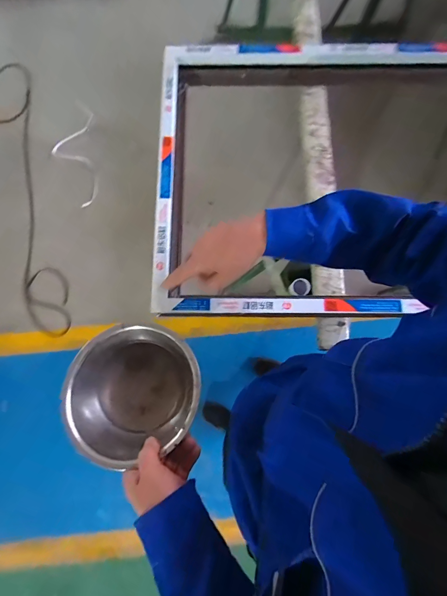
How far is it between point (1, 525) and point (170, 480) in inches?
74.56

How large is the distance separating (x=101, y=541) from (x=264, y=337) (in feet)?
3.821

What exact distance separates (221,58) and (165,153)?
0.299 metres

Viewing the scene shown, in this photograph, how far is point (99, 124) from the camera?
5.912 feet

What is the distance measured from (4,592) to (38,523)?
1.372ft

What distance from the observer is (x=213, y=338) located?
1.348 meters

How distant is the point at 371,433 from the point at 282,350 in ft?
3.696

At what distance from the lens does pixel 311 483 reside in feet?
0.770

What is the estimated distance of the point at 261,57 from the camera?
71.7cm

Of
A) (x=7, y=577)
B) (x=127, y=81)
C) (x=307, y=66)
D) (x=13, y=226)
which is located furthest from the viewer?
(x=13, y=226)

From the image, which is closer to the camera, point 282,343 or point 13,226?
point 282,343

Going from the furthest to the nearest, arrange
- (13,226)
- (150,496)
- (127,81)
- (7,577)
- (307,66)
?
1. (13,226)
2. (127,81)
3. (7,577)
4. (307,66)
5. (150,496)

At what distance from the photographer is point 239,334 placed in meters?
1.346

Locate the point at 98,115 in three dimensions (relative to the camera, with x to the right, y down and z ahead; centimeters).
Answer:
(-76.4, -111.6, 179.1)

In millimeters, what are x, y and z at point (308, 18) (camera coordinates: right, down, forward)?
(232, -764, 799)

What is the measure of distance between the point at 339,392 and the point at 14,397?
7.381ft

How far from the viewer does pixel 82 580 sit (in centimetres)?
134.4

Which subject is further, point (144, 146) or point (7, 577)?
point (144, 146)

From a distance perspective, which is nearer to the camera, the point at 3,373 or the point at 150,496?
the point at 150,496

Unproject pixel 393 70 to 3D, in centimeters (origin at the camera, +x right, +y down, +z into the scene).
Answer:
(43.3, -58.1, 74.7)

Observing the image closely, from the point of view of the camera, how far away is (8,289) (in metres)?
2.155

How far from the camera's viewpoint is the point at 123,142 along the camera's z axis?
1.901 meters

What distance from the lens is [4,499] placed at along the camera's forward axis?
1.617m
